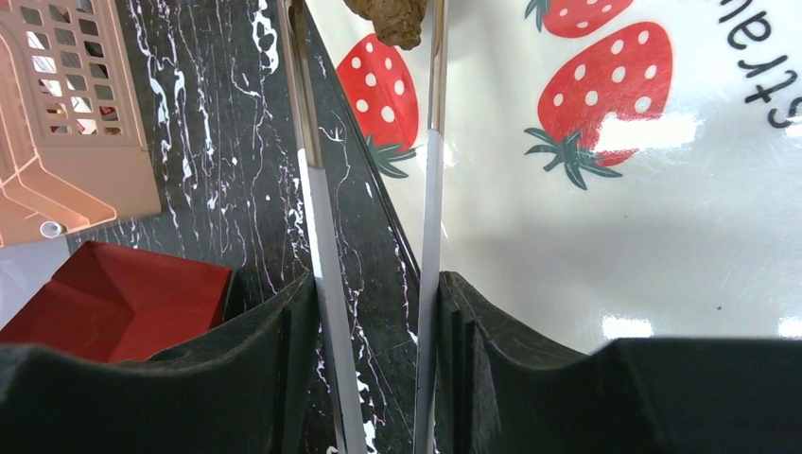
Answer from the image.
| the strawberry-printed plate located at 622,191 horizontal side vs hand | right |
| camera range to the strawberry-printed plate located at 622,191 | 0.166 metres |
